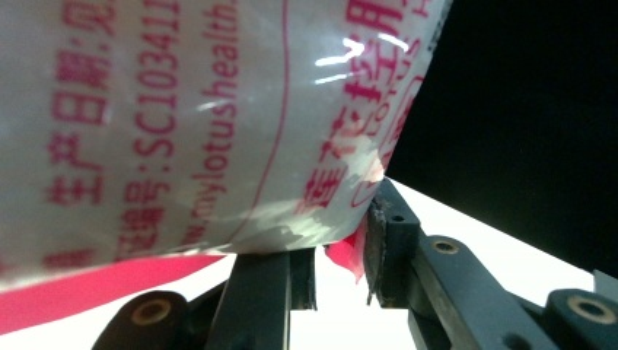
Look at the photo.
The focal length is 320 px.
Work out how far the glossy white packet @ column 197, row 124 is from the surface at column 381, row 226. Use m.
0.049 meters
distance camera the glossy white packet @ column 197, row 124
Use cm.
4.9 centimeters
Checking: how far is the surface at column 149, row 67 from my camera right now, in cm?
4.5 centimeters
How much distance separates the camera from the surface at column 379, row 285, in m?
0.080 meters
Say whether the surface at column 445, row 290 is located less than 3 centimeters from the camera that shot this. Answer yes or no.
no
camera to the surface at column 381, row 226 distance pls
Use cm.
7.7 centimeters
